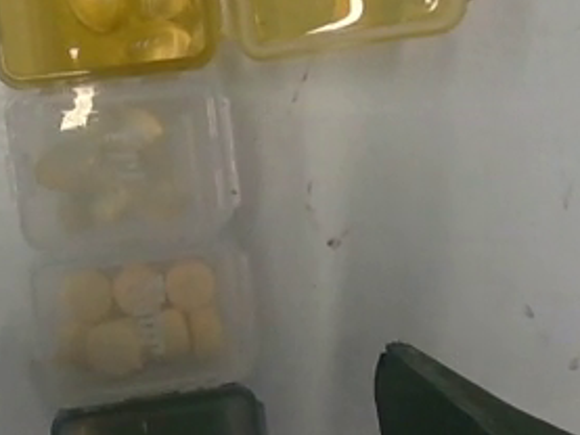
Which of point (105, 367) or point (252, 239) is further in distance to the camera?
point (252, 239)

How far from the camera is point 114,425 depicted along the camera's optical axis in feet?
0.47

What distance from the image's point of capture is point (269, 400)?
0.568 ft

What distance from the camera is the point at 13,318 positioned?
0.16m

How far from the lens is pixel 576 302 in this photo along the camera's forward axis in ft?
0.62

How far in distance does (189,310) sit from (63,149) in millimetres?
38

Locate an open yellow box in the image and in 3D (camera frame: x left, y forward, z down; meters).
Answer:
(99,5), at (0.033, 0.140, -0.037)

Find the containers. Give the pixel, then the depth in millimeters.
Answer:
[141,312], 147 millimeters

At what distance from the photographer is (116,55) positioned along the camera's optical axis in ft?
0.46

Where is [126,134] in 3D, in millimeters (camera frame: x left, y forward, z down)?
(30, 146, -15)

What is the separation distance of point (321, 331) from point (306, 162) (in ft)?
0.12

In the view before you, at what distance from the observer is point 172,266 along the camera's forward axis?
0.15m

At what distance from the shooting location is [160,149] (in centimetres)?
14.7

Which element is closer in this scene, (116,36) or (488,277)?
(116,36)

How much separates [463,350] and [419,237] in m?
0.03

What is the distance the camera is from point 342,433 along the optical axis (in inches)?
6.98

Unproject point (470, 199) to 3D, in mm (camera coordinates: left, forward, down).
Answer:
(-38, 183, -4)

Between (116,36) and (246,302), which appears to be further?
(246,302)

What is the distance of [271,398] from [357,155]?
0.180 ft
